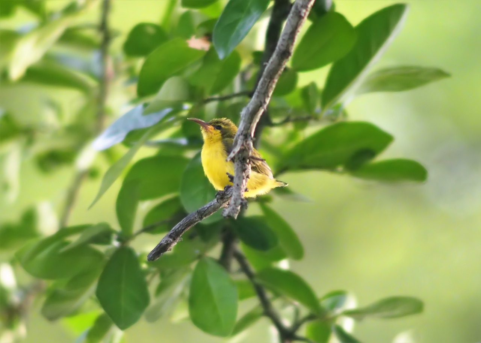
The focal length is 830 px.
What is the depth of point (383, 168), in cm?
69.6
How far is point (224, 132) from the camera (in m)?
0.697
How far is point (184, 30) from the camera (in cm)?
72.2
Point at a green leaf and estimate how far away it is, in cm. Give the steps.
Pixel: (338, 147)
Edges: (283, 161), (391, 135)
Size in the image = sqrt((391 - 283)**2 + (161 - 135)**2) = 111 px
Actual size ~ 9.0 cm
Distance from the camera = focal length * actual size / size in the image = 830 * 9.0 / 111 = 67.3 cm
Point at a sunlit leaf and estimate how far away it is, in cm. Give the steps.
Pixel: (362, 53)
Edges: (322, 106), (400, 3)
Size in the image = sqrt((400 - 322)**2 + (106 - 3)**2) = 129 px
Actual size ~ 10.0 cm
Distance from the camera = focal length * actual size / size in the image = 830 * 10.0 / 129 = 64.3 cm
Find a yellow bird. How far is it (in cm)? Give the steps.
Pixel: (221, 166)
Edges: (189, 118), (267, 192)
Size in the image = sqrt((267 - 189)**2 + (192 - 118)**2) = 108 px
Actual size ~ 8.5 cm
Distance from the camera = focal length * actual size / size in the image = 830 * 8.5 / 108 = 65.3 cm
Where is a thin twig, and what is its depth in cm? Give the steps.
Pixel: (189, 224)
Edges: (147, 258), (231, 189)
Size in the image = sqrt((231 - 147)**2 + (258 - 189)**2) = 109 px
Actual size ~ 6.8 cm
Distance from the camera = focal length * actual size / size in the image = 830 * 6.8 / 109 = 51.8 cm
